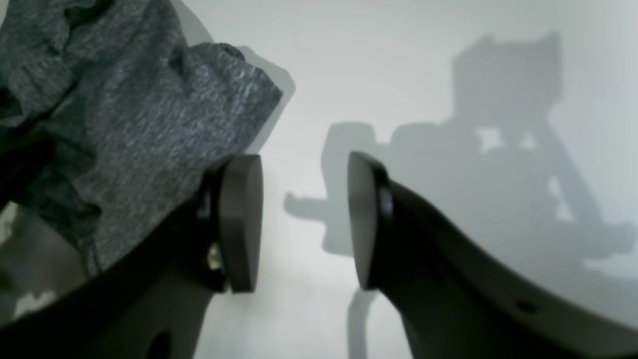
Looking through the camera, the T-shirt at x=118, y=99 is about 0.191 m away.
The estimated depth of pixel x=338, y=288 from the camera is 0.178 m.
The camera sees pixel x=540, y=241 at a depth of 0.155 m.
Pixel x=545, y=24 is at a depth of 0.154 m.
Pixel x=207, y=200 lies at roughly 0.079 m from the camera.
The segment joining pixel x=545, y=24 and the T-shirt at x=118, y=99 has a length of 0.232 m.
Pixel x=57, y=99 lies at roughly 0.196 m from the camera.
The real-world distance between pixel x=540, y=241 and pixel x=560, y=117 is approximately 0.058 m.
